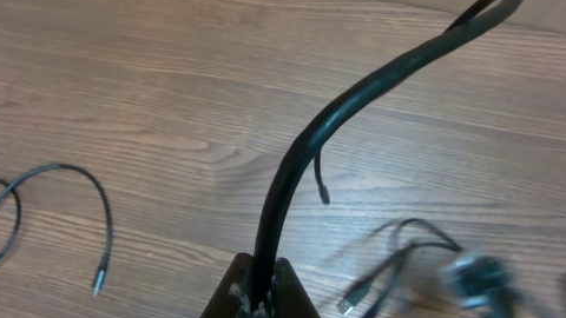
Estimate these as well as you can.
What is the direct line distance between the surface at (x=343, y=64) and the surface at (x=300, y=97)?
~0.076 m
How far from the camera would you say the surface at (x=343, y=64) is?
~0.508 m
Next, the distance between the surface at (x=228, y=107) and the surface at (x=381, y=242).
~0.249 m
